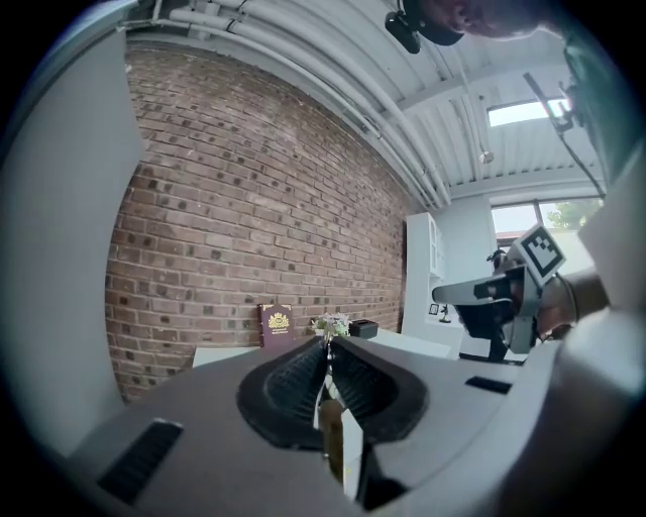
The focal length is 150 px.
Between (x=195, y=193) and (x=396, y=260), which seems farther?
(x=396, y=260)

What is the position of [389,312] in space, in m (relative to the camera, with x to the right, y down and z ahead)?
(0.635, 0.547, 1.401)

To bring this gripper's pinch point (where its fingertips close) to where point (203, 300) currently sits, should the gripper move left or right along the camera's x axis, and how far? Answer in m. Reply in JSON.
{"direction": "left", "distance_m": 0.507}

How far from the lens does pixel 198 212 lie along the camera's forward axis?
1.683 feet

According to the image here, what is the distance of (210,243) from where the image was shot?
54.5 centimetres

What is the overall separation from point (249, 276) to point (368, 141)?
5.681 feet

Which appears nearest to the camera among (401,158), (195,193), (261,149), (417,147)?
(195,193)

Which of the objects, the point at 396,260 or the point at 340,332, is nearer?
the point at 340,332

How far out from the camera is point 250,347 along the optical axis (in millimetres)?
600

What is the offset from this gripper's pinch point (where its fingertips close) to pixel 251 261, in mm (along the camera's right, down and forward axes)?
(-344, -38, 545)

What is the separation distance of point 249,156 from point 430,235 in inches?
67.06

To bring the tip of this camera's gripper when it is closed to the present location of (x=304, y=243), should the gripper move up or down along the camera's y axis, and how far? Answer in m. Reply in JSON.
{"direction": "up", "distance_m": 0.130}

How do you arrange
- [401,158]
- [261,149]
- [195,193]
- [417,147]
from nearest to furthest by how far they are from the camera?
1. [195,193]
2. [261,149]
3. [417,147]
4. [401,158]

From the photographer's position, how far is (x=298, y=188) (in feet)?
2.705

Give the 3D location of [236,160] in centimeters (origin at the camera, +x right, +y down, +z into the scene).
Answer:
(-43.4, -47.9, 60.8)

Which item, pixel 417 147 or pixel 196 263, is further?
pixel 417 147

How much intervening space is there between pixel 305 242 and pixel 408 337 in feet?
3.106

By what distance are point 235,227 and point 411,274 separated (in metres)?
1.617

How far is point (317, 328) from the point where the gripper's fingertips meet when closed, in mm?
760

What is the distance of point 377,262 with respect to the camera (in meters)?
1.284

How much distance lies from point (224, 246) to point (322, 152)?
893 mm

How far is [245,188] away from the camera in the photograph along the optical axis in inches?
25.29

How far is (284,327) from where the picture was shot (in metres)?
0.643

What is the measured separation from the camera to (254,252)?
26.23 inches

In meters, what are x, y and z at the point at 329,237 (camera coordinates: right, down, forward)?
(0.027, -0.126, 0.954)

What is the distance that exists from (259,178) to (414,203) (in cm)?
223.0

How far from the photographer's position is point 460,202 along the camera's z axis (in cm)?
203.8
